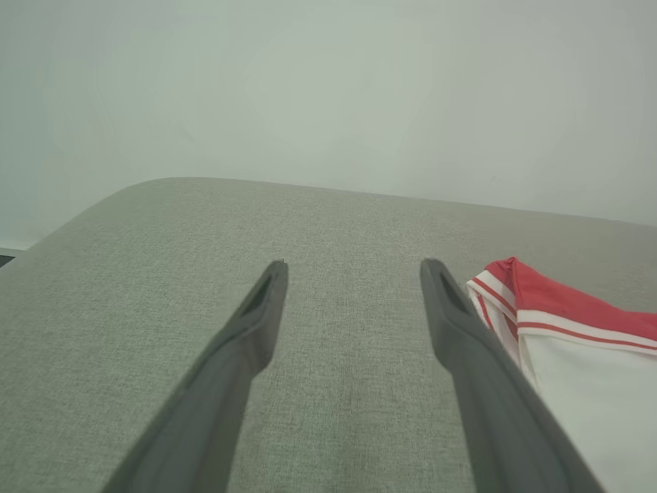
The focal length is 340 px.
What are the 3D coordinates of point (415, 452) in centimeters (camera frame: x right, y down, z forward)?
(4.8, 11.3, 17.2)

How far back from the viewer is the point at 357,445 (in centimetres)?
17.5

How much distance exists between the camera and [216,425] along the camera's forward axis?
63 millimetres

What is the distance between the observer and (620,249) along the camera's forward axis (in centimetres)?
36.1

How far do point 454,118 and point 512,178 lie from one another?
16.3 centimetres

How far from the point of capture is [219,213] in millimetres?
379

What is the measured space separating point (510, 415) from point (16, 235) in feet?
3.287

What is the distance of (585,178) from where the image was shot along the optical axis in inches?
23.37

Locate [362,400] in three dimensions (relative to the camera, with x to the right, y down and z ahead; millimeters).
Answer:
(20, 93, 194)

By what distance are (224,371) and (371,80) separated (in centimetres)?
57.0

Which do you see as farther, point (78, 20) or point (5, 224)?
point (5, 224)

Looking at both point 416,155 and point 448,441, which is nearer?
point 448,441

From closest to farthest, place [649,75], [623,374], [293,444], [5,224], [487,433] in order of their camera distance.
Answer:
[487,433] → [293,444] → [623,374] → [649,75] → [5,224]

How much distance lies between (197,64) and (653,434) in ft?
2.301

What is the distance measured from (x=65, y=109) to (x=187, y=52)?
0.255m

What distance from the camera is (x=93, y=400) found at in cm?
19.1

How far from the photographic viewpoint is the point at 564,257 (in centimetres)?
33.1

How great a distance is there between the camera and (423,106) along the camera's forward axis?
0.560 m

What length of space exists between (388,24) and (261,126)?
0.260 meters

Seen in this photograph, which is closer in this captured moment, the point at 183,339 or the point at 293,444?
the point at 293,444

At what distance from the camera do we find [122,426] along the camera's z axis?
18.0 cm

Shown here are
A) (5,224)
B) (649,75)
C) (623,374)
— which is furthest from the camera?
(5,224)

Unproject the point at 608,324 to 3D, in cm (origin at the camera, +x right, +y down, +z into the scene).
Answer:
(22.7, 6.3, 24.7)
